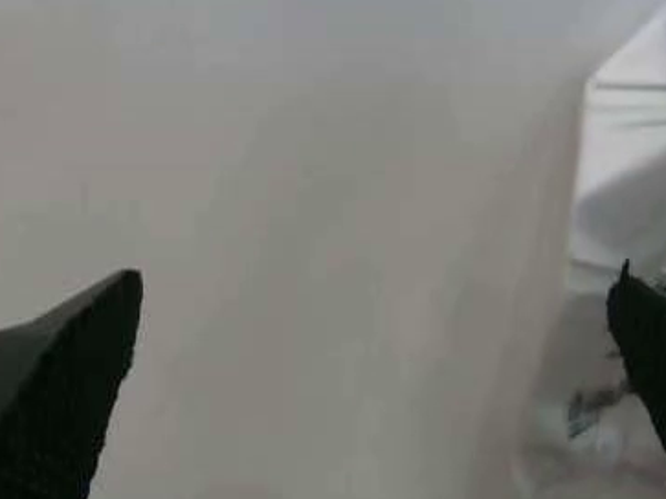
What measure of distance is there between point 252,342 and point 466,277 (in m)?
0.17

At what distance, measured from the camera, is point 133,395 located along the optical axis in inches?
18.58

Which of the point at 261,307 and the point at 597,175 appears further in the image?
the point at 261,307

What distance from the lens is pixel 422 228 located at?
0.44 meters

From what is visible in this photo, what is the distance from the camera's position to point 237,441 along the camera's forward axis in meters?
0.49

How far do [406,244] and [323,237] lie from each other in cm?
6.1

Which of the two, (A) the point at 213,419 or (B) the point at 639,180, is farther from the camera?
(A) the point at 213,419

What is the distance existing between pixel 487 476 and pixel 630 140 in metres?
0.24

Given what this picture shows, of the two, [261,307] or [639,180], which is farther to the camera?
[261,307]

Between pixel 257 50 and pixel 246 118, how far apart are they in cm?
3.5

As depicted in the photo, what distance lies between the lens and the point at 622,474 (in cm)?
50.1

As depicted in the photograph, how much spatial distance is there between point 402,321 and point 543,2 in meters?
0.19

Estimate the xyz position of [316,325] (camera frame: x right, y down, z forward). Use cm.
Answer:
(-1.2, 4.4, 45.7)

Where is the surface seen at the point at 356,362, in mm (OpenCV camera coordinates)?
(19, 67, 468)

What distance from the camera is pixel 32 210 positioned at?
422 millimetres

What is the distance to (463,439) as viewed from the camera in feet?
1.62

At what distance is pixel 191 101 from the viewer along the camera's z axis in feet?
1.32

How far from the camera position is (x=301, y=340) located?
0.46 metres

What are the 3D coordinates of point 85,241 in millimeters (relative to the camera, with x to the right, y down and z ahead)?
(-180, -4, 431)

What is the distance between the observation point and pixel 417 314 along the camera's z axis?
456 mm

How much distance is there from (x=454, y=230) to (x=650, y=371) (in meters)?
0.33
